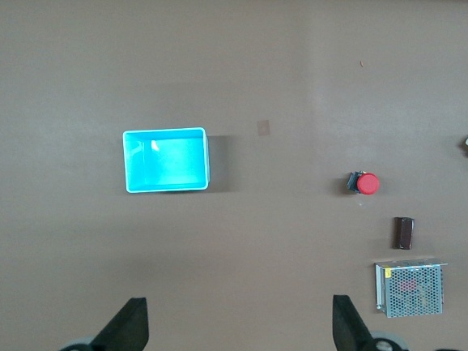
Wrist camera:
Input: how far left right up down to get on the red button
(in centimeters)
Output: right 20 cm and up 3 cm
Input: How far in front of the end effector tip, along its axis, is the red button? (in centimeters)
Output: approx. 39 cm
